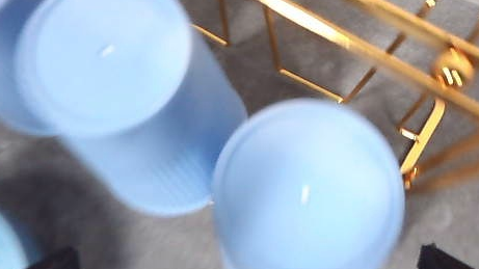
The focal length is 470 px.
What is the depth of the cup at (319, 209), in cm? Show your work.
True size: about 5.5 cm
Edge pixels: (213, 209), (403, 209)
Apparent size = 403 - 213 = 190 px
Distance = focal length * true size / apparent size = 470 * 5.5 / 190 = 13.6 cm
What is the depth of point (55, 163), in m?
0.299
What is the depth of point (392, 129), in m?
0.276
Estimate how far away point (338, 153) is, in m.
0.139
